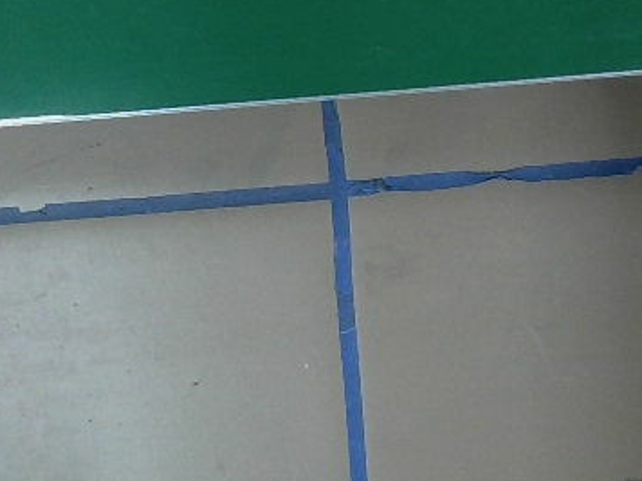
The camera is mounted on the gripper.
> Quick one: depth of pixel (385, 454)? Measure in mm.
510 mm
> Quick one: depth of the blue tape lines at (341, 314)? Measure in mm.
502 mm
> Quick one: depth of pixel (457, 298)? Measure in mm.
501 mm
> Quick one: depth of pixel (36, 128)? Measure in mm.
491 mm
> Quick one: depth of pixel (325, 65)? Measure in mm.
411 mm
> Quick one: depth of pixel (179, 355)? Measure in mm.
504 mm
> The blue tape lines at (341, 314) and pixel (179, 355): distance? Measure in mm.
101 mm
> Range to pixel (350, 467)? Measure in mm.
511 mm
